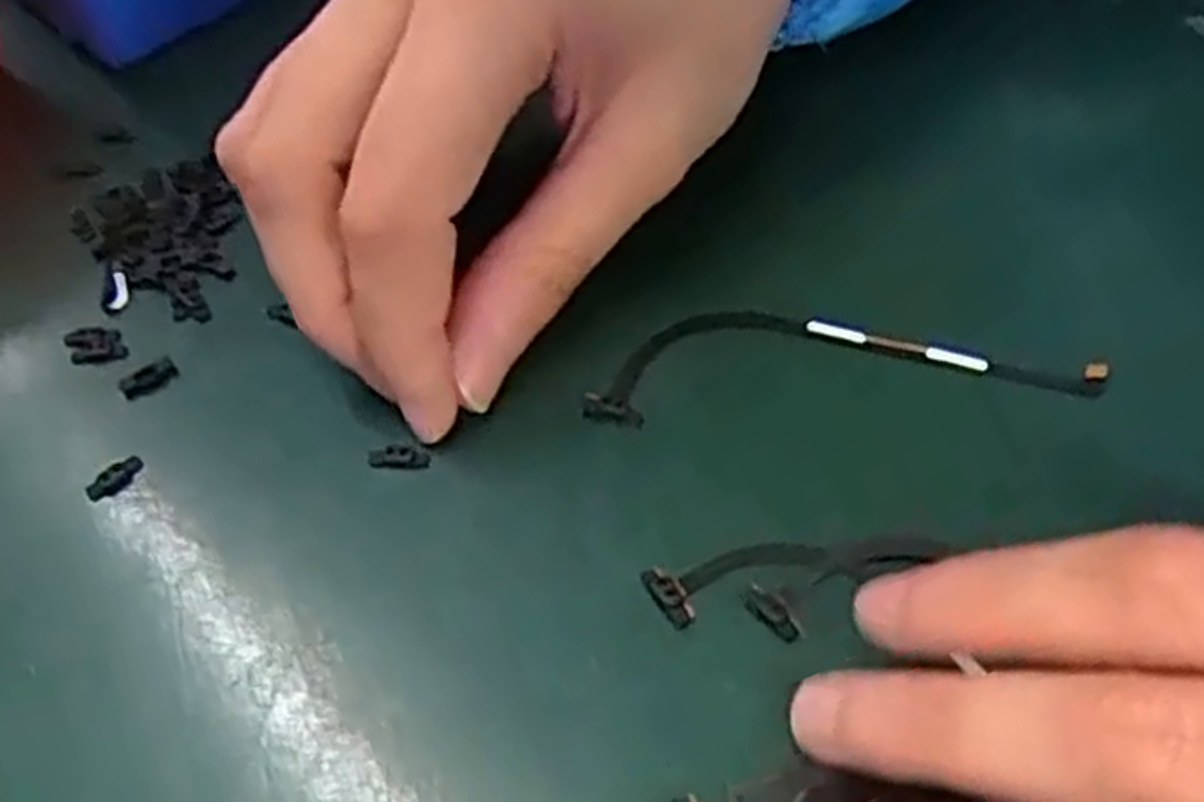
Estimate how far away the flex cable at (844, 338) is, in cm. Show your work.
Edges: (585, 398), (1111, 365)
True size ~ 9.4 cm
Size in the image = sqrt((1111 - 585)**2 + (398 - 365)**2) = 527 px
Focal length ~ 1160 px
Distance from the camera = focal length * true size / size in the image = 1160 * 9.4 / 527 = 20.7 cm
